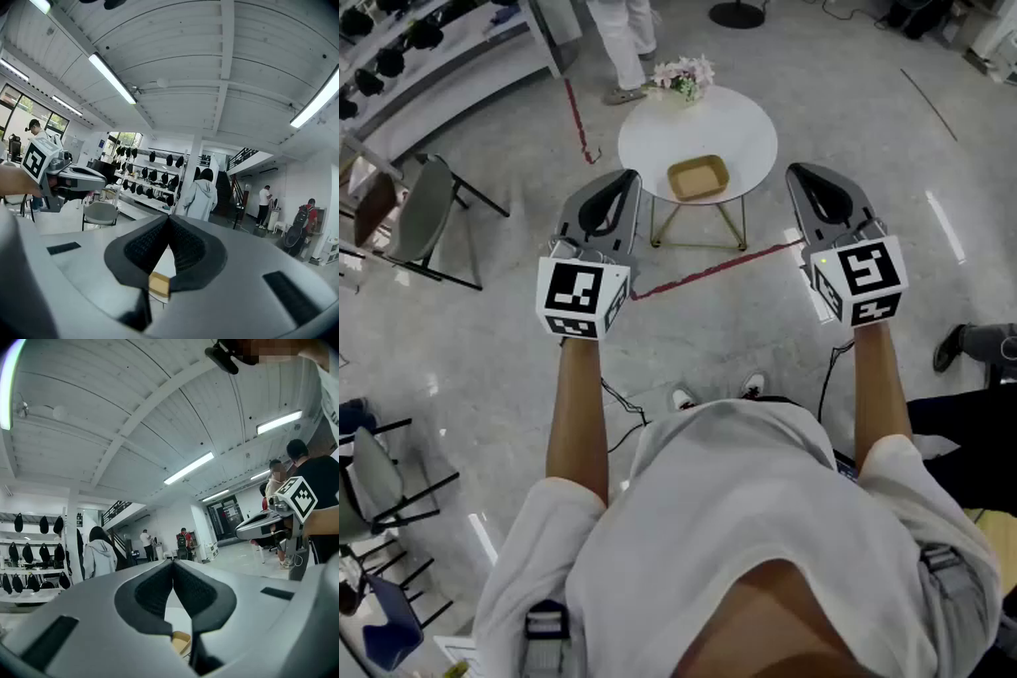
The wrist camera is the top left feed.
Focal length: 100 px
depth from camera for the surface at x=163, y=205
The surface at x=163, y=205 has a depth from the camera of 240.3 centimetres.
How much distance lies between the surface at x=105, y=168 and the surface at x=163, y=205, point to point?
Measured point to point, the surface at x=105, y=168 and the surface at x=163, y=205 are 159.3 centimetres apart.
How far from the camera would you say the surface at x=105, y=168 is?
The surface at x=105, y=168 appears at a camera distance of 198.6 centimetres.
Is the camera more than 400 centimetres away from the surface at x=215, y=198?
No
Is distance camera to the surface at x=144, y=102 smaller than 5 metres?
Yes
